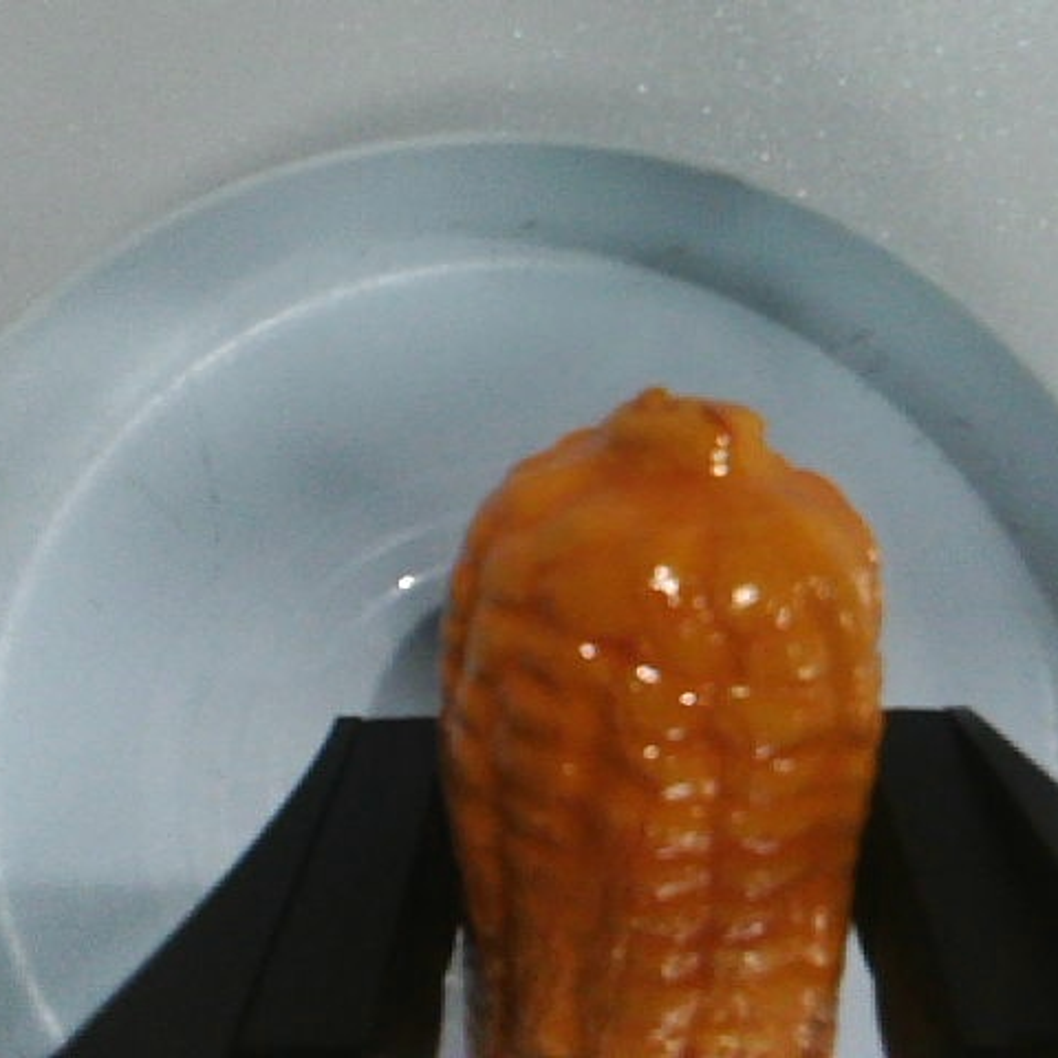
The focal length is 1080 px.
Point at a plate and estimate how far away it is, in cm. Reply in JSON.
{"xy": [214, 468], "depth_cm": 15.3}
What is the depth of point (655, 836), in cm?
9.0
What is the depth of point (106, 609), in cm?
15.4
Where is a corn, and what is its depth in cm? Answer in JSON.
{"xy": [666, 721], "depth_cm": 8.9}
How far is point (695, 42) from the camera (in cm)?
15.2
